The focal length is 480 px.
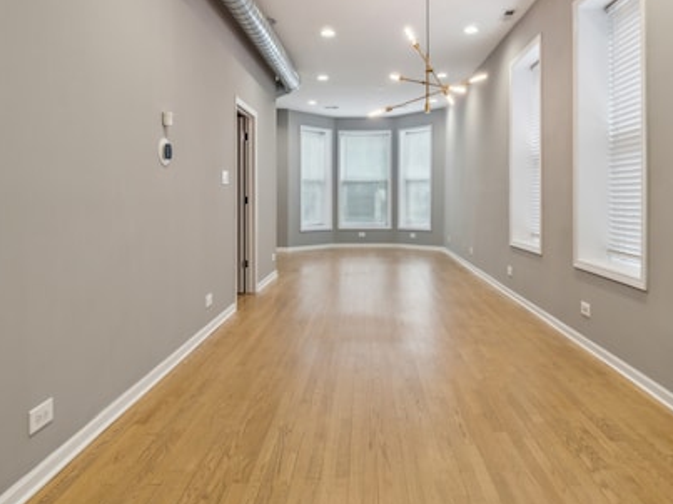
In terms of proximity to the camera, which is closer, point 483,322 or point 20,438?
point 20,438

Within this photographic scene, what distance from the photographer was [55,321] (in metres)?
2.21

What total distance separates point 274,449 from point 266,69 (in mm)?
5319

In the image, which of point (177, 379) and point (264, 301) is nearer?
point (177, 379)

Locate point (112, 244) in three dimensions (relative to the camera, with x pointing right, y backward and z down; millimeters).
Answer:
(-1201, -2687, -51)

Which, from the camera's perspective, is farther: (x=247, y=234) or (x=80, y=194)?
(x=247, y=234)

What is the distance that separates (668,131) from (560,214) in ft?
5.43

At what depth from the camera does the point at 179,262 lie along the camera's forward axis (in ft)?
12.0

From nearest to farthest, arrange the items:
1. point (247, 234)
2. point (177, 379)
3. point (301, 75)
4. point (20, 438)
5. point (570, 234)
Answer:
1. point (20, 438)
2. point (177, 379)
3. point (570, 234)
4. point (247, 234)
5. point (301, 75)

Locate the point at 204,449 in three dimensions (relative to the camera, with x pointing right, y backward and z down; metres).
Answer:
(-0.61, -2.40, 0.92)

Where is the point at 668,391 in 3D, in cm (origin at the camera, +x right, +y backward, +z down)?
(192, -273, 80)

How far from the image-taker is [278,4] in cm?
488

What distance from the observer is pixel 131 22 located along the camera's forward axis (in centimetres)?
277

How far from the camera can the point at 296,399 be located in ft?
9.67

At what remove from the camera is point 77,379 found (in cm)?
240

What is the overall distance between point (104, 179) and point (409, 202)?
9.47m

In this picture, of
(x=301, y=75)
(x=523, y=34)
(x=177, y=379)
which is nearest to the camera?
(x=177, y=379)

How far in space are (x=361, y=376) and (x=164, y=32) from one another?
2669 mm

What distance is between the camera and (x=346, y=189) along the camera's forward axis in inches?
463

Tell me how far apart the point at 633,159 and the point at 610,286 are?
0.93 meters

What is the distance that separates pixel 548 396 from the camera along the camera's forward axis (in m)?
2.91

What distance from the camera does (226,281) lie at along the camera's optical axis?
492 cm

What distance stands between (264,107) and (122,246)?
13.5 ft
